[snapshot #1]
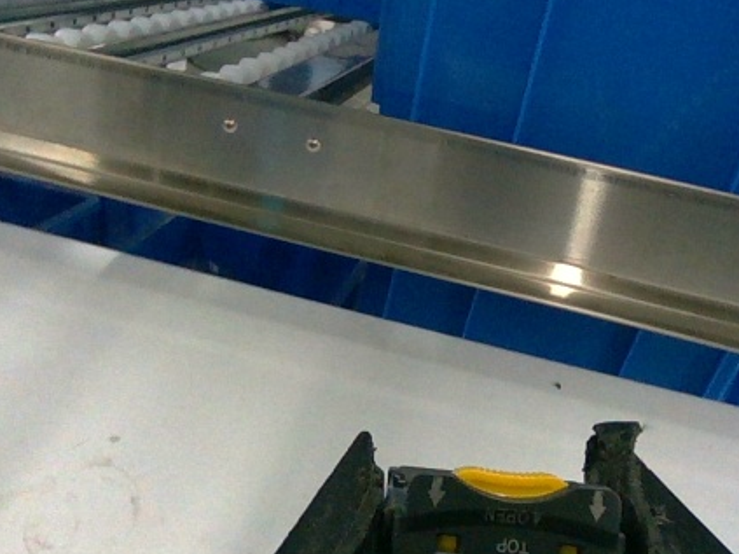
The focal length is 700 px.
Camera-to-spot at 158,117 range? 46.8 cm
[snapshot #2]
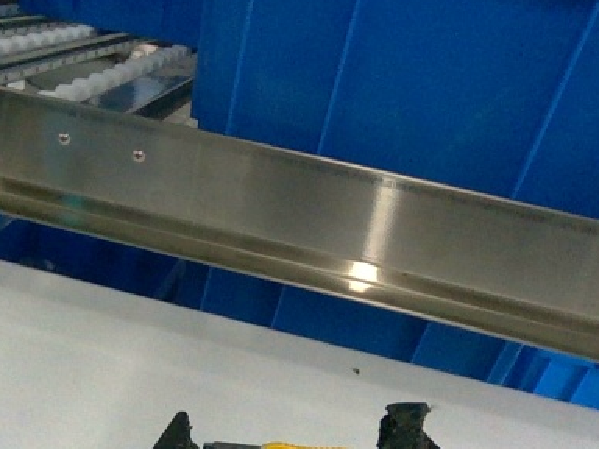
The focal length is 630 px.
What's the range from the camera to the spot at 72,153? 44.3 cm
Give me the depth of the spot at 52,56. 78.0 cm
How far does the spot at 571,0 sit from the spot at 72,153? 32.9 cm
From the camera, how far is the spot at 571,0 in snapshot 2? 39.7 cm
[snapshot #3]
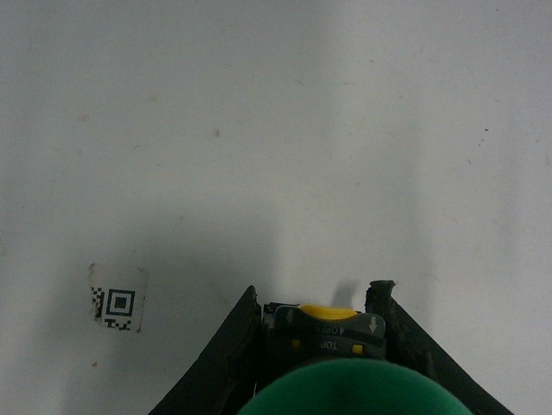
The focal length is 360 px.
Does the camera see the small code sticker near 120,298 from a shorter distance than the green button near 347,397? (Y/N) N
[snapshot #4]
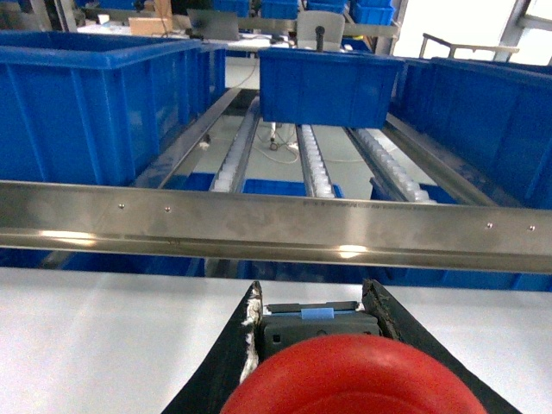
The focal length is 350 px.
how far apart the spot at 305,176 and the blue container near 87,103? 36.2 cm
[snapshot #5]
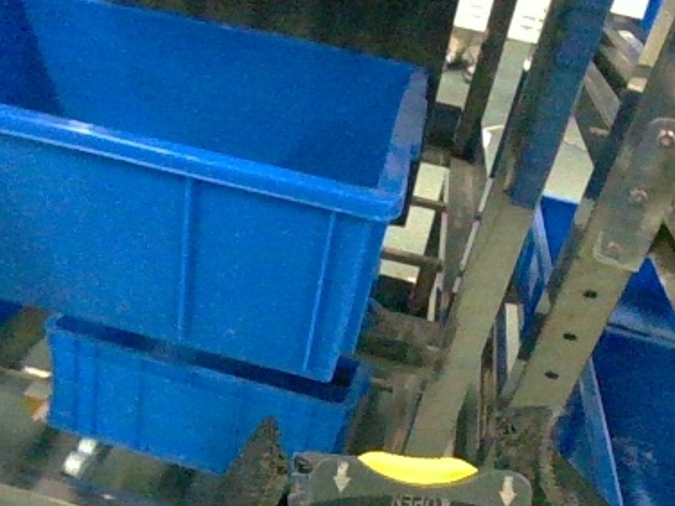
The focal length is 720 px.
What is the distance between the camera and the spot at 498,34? 113.3 cm
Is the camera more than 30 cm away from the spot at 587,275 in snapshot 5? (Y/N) Y
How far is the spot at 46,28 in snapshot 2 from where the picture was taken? 86.1 cm
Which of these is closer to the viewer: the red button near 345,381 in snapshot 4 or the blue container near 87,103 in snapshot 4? The red button
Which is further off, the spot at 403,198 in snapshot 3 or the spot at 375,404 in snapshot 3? The spot at 403,198 in snapshot 3
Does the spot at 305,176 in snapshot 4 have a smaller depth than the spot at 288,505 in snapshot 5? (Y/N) N
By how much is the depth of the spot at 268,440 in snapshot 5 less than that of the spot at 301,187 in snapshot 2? 34.9 cm
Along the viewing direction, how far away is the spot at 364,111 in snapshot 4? 87.6 cm
